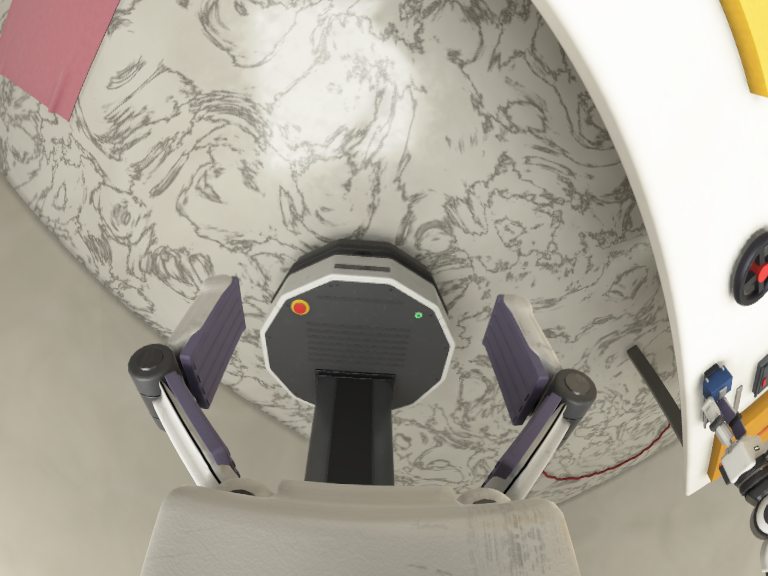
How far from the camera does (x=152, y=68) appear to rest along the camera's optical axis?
764 millimetres

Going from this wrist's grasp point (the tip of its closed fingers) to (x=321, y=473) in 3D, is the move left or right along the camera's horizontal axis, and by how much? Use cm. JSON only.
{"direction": "left", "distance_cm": 13.9}

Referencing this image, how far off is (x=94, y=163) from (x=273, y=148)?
0.677 metres

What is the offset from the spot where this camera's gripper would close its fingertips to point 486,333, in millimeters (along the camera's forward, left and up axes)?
(4, -47, -10)

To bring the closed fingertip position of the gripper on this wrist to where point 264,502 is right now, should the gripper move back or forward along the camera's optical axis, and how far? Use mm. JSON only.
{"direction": "back", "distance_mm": 87}

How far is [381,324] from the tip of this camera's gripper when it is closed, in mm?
813

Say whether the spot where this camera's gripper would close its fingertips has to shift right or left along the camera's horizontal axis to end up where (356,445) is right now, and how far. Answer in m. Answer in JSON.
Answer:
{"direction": "left", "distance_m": 0.062}

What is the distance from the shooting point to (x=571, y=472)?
2012 mm

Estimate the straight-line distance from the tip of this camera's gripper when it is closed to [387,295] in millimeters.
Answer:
759

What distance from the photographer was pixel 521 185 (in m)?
0.992

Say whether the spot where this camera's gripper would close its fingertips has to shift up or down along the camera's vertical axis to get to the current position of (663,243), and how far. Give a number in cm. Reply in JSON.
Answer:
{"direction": "up", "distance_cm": 5.7}

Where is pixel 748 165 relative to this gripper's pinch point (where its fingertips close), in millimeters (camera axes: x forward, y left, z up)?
(106, -420, 147)

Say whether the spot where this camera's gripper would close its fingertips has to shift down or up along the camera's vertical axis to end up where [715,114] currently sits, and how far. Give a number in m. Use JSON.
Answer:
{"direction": "up", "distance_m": 0.180}

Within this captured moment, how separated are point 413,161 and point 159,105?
78.0 cm

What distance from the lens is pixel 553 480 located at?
2.054 m

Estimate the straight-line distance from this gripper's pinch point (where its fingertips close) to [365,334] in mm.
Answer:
833

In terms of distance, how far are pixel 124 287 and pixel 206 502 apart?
4.937 feet

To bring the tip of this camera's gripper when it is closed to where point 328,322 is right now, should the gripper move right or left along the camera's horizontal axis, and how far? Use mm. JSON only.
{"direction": "left", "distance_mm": 139}

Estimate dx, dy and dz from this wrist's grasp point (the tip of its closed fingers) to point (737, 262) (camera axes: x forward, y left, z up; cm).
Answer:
(17.5, -47.0, 4.2)

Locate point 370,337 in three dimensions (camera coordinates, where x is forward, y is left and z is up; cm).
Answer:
(96.8, 3.6, -13.4)
